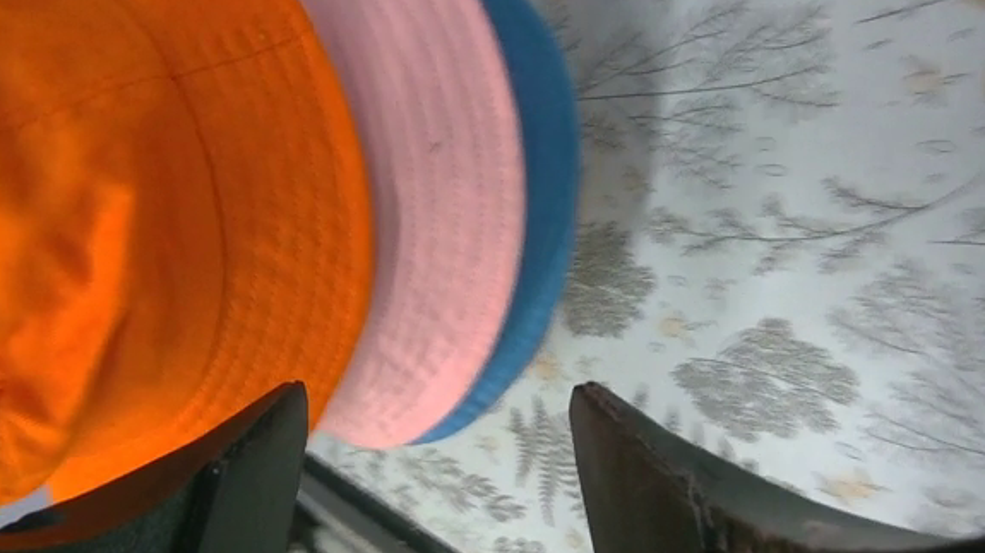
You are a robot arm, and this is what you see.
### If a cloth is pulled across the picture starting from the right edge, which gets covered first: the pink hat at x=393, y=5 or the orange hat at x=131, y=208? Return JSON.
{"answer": "the pink hat"}

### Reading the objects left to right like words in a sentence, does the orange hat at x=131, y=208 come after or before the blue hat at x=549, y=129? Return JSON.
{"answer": "before"}

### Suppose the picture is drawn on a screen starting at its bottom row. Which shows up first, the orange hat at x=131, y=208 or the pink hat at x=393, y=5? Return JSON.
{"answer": "the orange hat"}

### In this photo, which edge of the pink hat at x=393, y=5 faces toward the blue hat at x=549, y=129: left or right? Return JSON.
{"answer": "right"}

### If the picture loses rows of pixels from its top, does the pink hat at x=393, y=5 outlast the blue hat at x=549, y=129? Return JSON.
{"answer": "no"}

